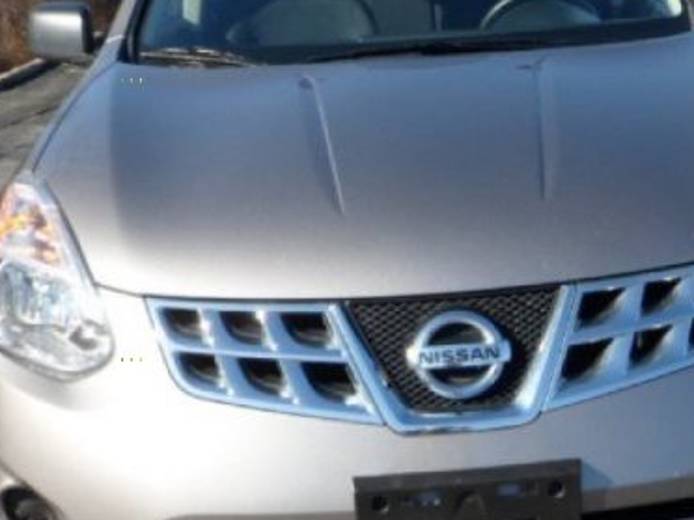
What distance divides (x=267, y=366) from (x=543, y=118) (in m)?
0.87

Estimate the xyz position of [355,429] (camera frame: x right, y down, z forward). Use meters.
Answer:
(0.02, 0.30, 2.02)

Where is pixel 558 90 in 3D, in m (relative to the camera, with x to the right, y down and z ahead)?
(0.50, -0.40, 2.66)

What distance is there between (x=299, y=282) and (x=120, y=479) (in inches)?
18.6

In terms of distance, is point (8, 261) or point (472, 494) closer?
point (472, 494)

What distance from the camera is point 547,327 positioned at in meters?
2.04

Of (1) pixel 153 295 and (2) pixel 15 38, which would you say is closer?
(1) pixel 153 295

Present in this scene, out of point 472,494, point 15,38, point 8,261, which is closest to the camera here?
point 472,494

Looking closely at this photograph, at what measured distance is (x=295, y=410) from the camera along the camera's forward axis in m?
2.04

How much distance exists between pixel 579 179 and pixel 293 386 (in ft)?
2.31

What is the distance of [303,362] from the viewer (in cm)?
207

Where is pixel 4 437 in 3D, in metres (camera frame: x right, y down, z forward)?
(-0.65, 0.34, 2.30)

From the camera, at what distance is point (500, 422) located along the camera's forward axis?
1996 millimetres

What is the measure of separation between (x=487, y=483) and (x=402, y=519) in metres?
0.16

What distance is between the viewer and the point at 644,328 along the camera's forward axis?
2.03m

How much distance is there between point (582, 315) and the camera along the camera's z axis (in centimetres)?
205

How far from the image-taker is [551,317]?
205 centimetres

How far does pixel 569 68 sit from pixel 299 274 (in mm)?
1056

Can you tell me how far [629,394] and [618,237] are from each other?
1.00 feet

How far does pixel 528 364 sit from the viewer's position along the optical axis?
6.68 ft

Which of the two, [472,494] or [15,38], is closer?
[472,494]

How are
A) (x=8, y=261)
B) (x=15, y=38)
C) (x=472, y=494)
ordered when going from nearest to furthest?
1. (x=472, y=494)
2. (x=8, y=261)
3. (x=15, y=38)

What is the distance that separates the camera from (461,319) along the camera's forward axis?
205 cm
